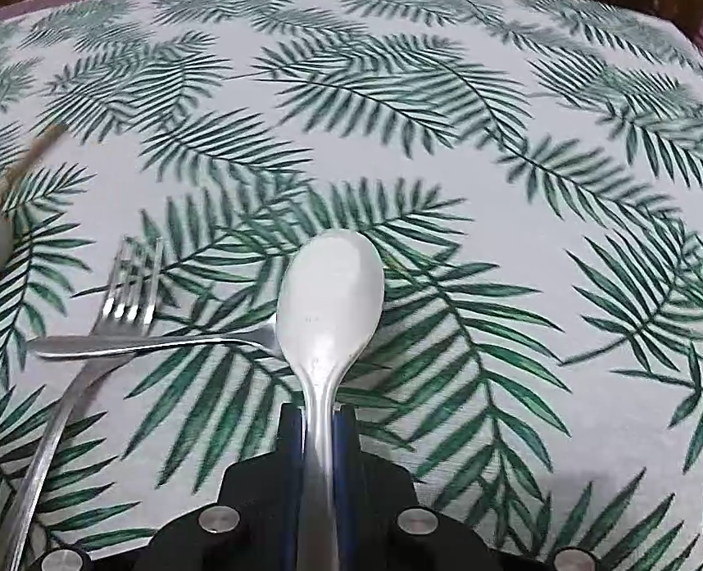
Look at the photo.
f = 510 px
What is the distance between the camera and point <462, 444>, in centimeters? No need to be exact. around 16 cm
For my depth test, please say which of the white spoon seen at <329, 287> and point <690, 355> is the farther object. point <690, 355>
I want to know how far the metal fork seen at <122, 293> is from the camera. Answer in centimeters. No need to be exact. around 21 cm
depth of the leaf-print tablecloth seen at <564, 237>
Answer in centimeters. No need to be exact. around 22 cm
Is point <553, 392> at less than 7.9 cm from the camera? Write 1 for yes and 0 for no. 0
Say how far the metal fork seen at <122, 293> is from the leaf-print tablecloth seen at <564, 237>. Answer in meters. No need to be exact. around 0.21 m
